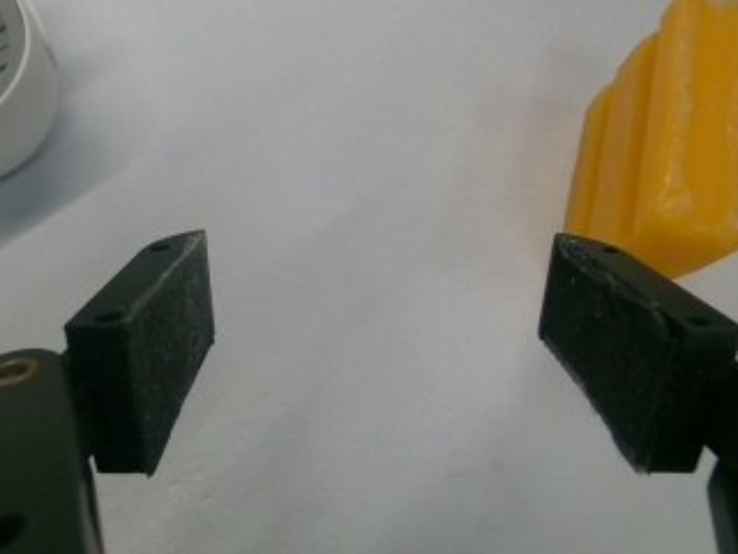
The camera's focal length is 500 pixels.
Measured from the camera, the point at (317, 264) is 20.8 cm away.
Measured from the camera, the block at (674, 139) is 16.7 cm away.
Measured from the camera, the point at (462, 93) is 25.1 cm away.
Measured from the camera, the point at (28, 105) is 17.7 cm away.
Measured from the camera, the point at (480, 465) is 18.6 cm away.
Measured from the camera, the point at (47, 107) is 18.8 cm away.
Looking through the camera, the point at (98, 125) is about 21.9 cm away.
